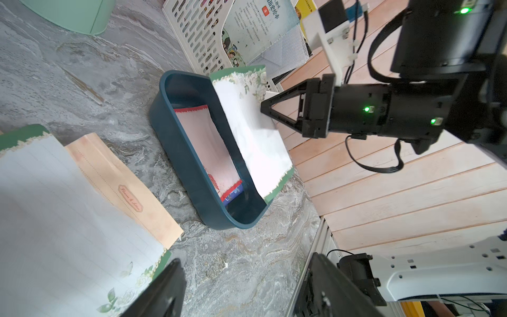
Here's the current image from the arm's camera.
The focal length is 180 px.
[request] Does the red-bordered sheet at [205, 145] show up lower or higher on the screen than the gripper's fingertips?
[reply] higher
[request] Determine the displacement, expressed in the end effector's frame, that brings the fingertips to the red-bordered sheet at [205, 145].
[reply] left by 8.1 cm, then down by 3.6 cm, then forward by 24.5 cm
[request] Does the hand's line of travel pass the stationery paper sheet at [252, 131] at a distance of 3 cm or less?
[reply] yes
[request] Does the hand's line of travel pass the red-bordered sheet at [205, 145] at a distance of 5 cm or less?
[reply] no
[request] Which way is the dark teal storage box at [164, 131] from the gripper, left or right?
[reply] left
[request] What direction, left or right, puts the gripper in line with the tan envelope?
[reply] left
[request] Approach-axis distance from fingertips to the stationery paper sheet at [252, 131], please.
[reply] about 17.8 cm
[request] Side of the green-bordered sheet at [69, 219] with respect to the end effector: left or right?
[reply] left
